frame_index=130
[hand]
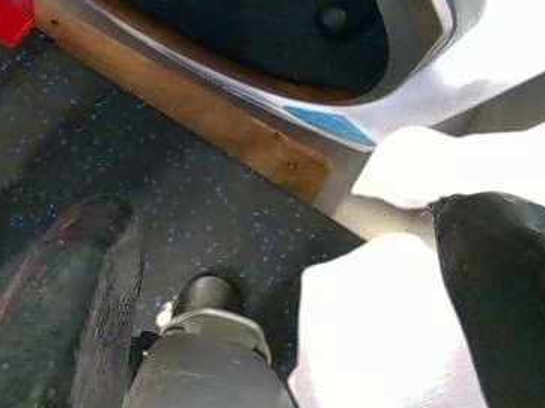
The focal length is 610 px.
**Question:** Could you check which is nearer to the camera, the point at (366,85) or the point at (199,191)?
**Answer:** The point at (366,85)

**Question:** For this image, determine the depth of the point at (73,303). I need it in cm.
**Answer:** ~6.4 centimeters

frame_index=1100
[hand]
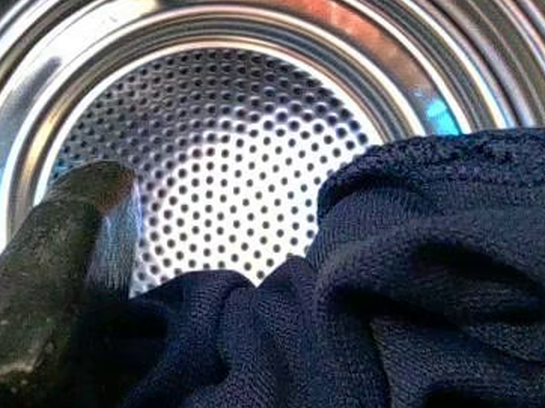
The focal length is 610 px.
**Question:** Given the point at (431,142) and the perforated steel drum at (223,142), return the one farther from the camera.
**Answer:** The perforated steel drum at (223,142)

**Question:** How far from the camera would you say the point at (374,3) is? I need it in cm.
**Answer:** ~47.2 centimeters

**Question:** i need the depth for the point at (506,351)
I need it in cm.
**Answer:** ~6.8 centimeters

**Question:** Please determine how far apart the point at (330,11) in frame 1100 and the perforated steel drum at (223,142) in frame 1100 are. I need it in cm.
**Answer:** ~13.8 centimeters

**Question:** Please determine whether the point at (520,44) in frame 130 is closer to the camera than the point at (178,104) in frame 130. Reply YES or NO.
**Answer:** YES

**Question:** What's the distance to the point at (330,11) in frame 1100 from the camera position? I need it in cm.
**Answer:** ~48.5 centimeters

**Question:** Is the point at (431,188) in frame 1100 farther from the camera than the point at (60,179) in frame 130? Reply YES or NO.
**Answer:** NO

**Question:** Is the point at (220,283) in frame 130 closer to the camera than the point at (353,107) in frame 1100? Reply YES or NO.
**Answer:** NO

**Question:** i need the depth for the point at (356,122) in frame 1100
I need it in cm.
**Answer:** ~50.1 centimeters

